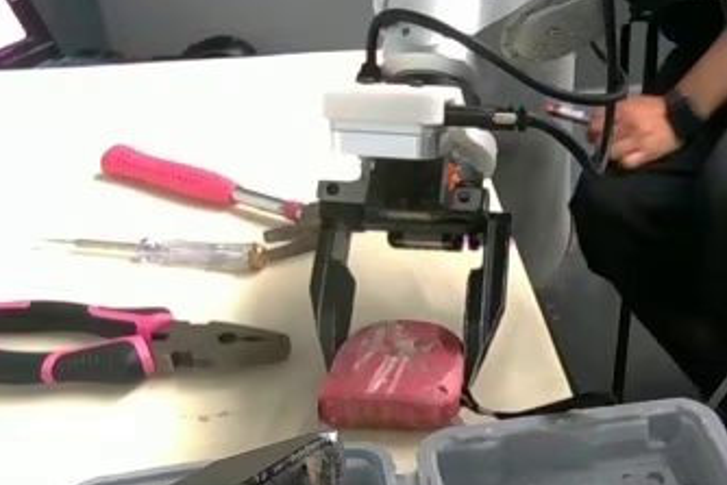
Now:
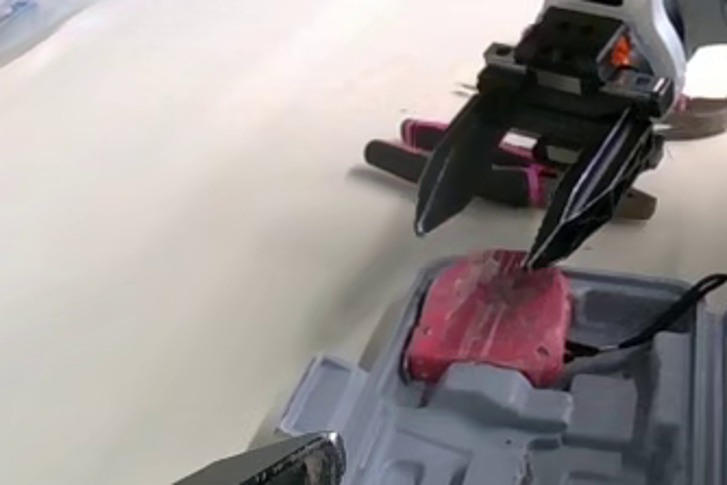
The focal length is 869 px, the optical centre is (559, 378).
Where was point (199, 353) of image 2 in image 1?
out of view
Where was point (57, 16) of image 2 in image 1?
out of view
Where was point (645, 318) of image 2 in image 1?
out of view
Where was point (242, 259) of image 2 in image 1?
out of view
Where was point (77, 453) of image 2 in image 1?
out of view
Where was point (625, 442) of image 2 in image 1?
out of view
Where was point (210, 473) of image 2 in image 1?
on the gripper
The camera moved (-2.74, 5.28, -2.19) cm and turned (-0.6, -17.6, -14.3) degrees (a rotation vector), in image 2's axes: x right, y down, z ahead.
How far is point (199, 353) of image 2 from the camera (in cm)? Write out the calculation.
In image 1: out of view, so can't triangulate
Estimated depth ~ 32.7 cm
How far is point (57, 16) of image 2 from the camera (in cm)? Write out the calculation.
In image 1: out of view, so can't triangulate
Estimated depth ~ 59.3 cm
